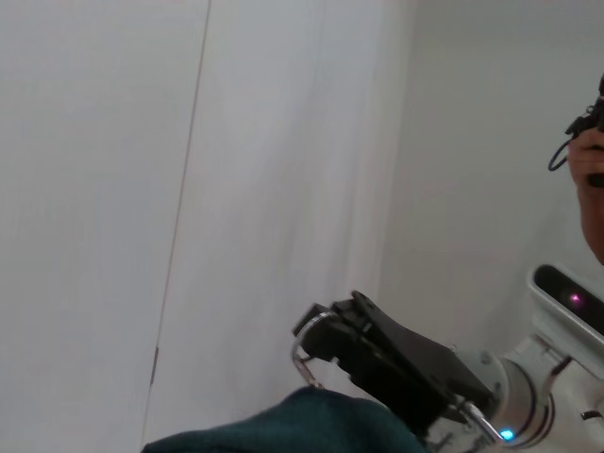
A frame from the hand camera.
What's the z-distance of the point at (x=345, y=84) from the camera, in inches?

45.9 in.

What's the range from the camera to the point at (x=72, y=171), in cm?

51.4 cm.

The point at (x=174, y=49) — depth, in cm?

63.3 cm.

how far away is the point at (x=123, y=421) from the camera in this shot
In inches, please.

24.3 in.

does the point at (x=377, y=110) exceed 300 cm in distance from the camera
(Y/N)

N.

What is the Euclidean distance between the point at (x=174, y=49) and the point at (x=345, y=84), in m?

0.589 m.

